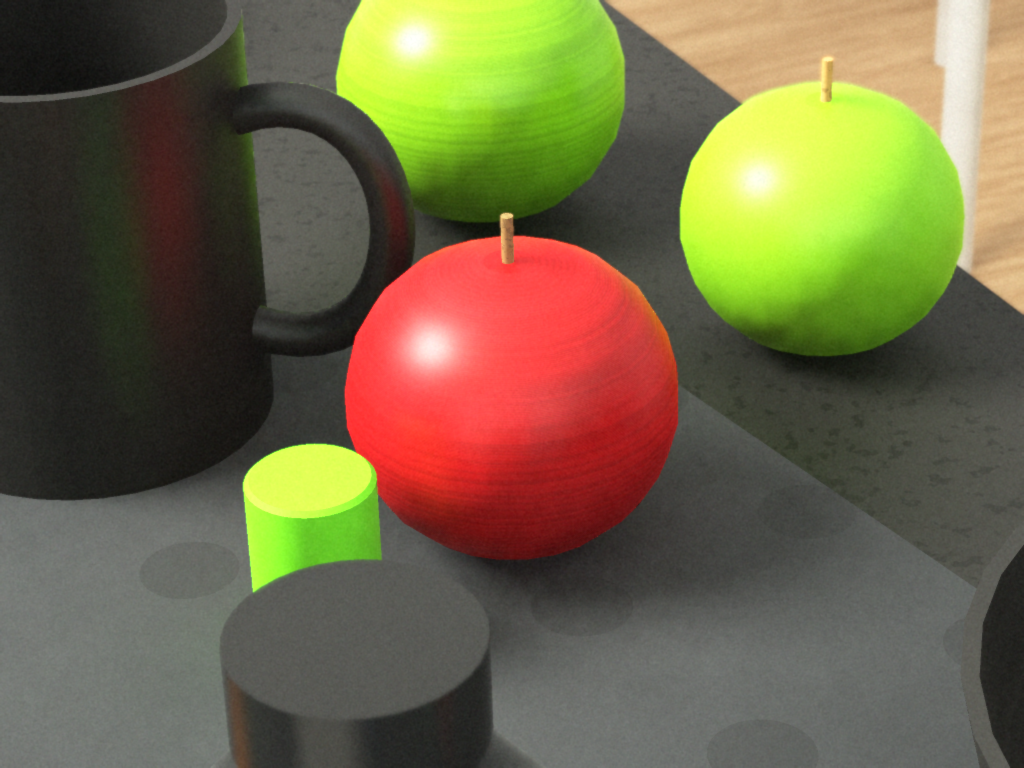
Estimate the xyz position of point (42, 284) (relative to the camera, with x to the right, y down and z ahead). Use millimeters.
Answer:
(-97, -21, 552)

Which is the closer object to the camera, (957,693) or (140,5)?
(957,693)

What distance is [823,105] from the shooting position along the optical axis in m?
0.601

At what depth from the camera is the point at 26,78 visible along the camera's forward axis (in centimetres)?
61.0

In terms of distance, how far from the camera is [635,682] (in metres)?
0.518

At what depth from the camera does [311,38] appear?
794 mm

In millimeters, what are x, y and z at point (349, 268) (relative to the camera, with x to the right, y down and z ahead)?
(-41, -29, 669)

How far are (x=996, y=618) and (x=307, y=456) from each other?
0.145 meters

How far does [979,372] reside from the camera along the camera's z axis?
61.7 cm

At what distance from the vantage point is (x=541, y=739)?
504 millimetres

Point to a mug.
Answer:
[153, 242]

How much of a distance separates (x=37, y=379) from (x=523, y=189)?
149 mm

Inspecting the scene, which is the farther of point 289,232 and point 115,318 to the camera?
point 289,232

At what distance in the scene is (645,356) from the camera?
20.89 inches

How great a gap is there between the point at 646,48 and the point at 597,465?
0.926ft

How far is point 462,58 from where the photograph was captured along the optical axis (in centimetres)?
64.4

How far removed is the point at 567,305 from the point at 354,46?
0.532ft

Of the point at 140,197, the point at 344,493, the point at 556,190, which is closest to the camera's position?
the point at 344,493
